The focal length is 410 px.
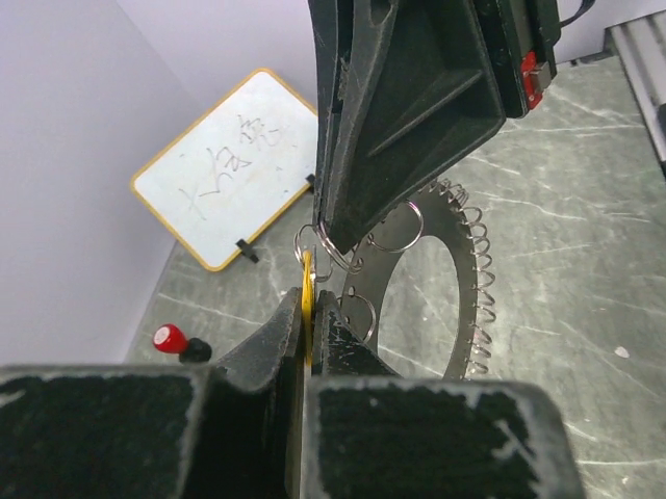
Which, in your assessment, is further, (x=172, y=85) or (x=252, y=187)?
(x=172, y=85)

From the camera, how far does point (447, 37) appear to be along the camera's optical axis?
0.135 meters

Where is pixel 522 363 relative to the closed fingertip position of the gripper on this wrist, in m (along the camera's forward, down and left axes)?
(0.235, 0.087, -0.180)

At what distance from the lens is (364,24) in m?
0.122

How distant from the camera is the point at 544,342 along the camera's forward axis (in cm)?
38.6

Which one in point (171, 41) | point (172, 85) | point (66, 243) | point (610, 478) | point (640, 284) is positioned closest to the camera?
point (610, 478)

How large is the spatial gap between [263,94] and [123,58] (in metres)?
0.250

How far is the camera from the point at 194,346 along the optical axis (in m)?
0.540

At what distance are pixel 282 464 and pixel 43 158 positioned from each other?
0.656m

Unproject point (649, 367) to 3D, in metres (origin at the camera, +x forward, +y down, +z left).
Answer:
(0.340, 0.097, -0.269)

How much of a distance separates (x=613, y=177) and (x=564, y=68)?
0.754 ft

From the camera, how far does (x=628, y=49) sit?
0.550m

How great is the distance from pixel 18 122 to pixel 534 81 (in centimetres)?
63.9

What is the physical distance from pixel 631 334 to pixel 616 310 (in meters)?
0.025

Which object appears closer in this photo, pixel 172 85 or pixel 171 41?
pixel 171 41

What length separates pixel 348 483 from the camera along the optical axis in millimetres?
29

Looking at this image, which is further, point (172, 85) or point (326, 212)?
point (172, 85)

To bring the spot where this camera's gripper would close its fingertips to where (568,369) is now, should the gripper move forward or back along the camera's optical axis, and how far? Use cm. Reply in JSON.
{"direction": "forward", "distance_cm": 21.5}

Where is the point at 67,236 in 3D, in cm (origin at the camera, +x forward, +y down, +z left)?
(58.5, -2.3, 38.4)

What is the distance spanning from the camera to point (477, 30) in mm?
128

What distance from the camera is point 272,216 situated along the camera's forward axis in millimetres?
625

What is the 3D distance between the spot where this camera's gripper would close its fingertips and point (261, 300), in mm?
438

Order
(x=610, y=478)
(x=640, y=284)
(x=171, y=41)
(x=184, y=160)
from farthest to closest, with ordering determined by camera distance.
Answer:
1. (x=171, y=41)
2. (x=184, y=160)
3. (x=640, y=284)
4. (x=610, y=478)

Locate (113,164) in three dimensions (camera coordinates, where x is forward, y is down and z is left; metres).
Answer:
(0.658, -0.142, 0.355)

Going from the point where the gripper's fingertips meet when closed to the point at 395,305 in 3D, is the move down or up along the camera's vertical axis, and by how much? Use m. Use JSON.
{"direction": "down", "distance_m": 0.043}

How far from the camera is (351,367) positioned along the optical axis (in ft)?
0.262

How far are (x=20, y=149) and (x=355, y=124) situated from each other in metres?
0.593
